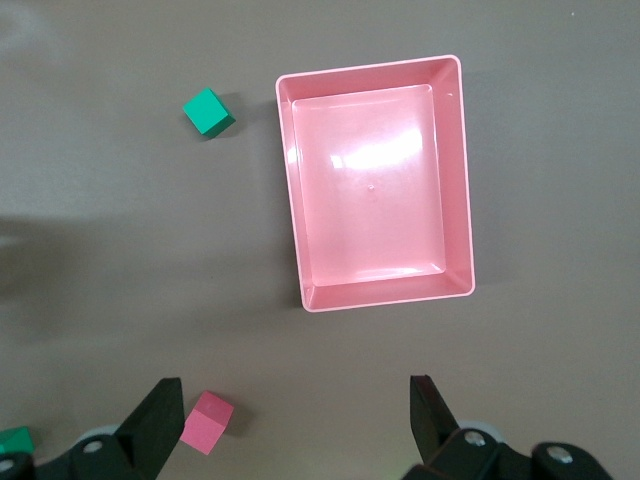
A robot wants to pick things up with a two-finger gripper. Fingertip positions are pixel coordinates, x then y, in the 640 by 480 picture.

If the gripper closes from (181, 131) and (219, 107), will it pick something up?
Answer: No

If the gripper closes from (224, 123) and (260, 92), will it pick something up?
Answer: No

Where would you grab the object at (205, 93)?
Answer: [[193, 128], [230, 100]]

